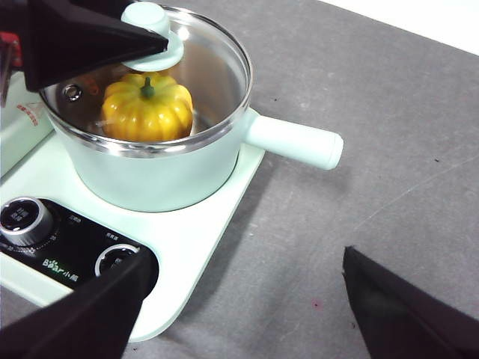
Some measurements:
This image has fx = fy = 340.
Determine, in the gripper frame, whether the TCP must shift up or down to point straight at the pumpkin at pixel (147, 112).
up

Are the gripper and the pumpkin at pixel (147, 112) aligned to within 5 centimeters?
no

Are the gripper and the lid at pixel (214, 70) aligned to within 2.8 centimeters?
no

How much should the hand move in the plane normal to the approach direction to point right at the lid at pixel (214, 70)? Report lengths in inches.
left by 1.1 inches, up by 2.1 inches

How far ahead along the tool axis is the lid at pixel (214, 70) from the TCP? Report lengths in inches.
8.2 inches

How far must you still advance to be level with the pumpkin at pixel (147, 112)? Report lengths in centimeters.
17.7 centimeters

